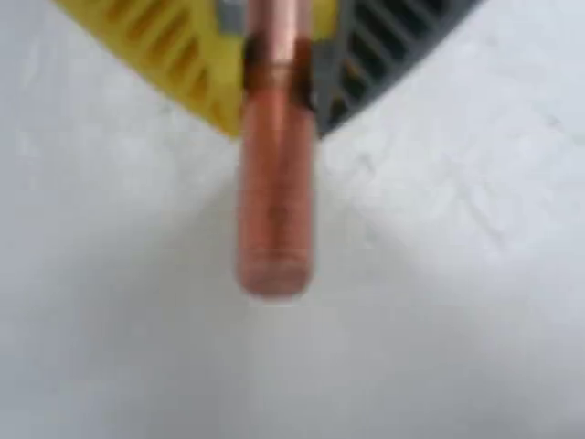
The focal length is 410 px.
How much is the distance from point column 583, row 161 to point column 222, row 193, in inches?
4.3 inches
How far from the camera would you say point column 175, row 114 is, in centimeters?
12.6 centimeters
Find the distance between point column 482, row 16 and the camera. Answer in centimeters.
11.1 centimeters
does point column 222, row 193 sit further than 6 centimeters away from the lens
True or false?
true
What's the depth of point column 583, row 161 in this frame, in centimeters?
12.2 centimeters
